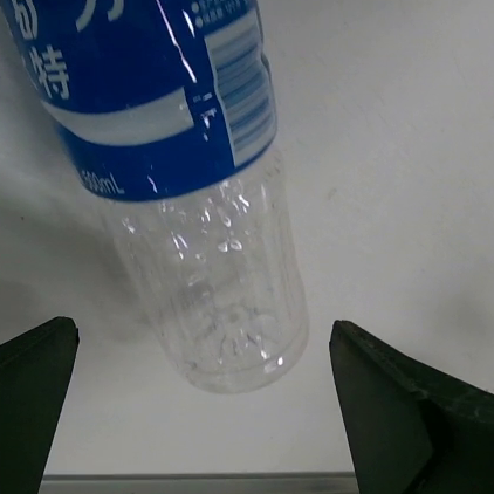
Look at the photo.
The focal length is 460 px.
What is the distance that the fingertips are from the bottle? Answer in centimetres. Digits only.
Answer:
7.6
